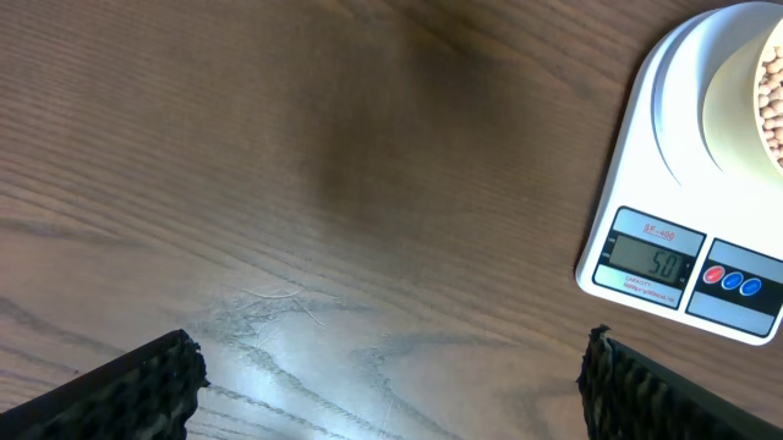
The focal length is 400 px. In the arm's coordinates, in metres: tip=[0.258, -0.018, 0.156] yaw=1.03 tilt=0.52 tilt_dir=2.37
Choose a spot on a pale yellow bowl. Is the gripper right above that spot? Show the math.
Pale yellow bowl: at (740, 153)
Going straight down, the gripper lands at: (359, 283)
Offset right in the image: about 0.217 m
Offset up in the image: about 0.081 m
Image right, in the arm's axes = (cos(yaw), sin(yaw)) = (cos(1.03), sin(1.03)) = (0.515, 0.857)
Image up, in the arm's axes = (-sin(yaw), cos(yaw)) = (-0.857, 0.515)
Move = offset right * image right + offset up * image up = 0.217 * (0.515, 0.857) + 0.081 * (-0.857, 0.515) = (0.042, 0.228) m
Goal = tip + move = (0.258, -0.018) + (0.042, 0.228) = (0.300, 0.210) m
Distance to move = sqrt(0.042^2 + 0.228^2) = 0.232 m
Lined up (within 0.02 m)? 0.232 >= 0.02, so no
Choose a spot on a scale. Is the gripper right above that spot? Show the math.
Scale: at (680, 260)
Going straight down, the gripper lands at: (359, 283)
Offset right in the image: about 0.214 m
Offset up in the image: about 0.017 m
Image right, in the arm's axes = (cos(yaw), sin(yaw)) = (cos(1.03), sin(1.03)) = (0.515, 0.857)
Image up, in the arm's axes = (-sin(yaw), cos(yaw)) = (-0.857, 0.515)
Move = offset right * image right + offset up * image up = 0.214 * (0.515, 0.857) + 0.017 * (-0.857, 0.515) = (0.096, 0.192) m
Goal = tip + move = (0.258, -0.018) + (0.096, 0.192) = (0.354, 0.174) m
Distance to move = sqrt(0.096^2 + 0.192^2) = 0.215 m
Lined up (within 0.02 m)? 0.215 >= 0.02, so no
